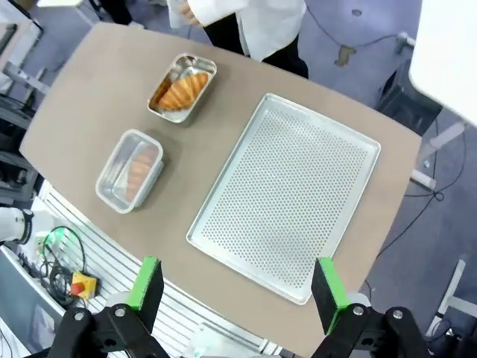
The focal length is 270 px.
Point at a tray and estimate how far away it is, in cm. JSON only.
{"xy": [282, 198], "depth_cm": 59.6}
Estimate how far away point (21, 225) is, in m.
0.691
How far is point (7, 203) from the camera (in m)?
1.760
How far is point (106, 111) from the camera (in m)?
0.730
